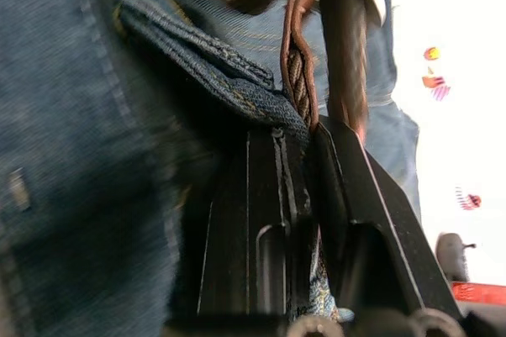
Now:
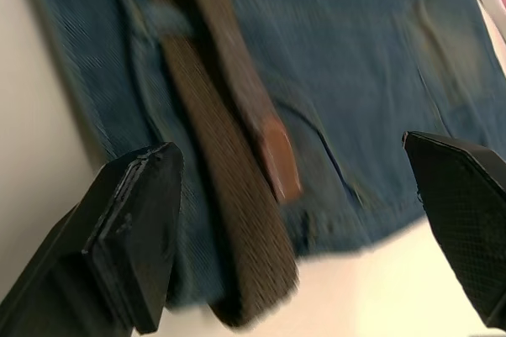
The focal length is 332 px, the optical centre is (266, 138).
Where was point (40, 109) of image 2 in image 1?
out of view
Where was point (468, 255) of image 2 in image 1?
on the gripper
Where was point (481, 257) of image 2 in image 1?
on the gripper
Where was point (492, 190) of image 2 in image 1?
on the gripper
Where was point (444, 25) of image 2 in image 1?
hidden
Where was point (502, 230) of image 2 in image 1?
on the gripper
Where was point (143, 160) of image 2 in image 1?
on the gripper
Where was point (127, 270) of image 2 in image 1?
on the gripper
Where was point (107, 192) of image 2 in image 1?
on the gripper
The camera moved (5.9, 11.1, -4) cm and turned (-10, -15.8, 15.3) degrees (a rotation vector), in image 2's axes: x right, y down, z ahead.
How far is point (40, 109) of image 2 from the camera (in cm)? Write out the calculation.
Same point in image 1: out of view, so can't triangulate
Depth ≈ 10.5 cm
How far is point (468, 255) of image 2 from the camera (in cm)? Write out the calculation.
Same point in image 1: it moves with the camera, so can't triangulate
Depth ≈ 7.2 cm
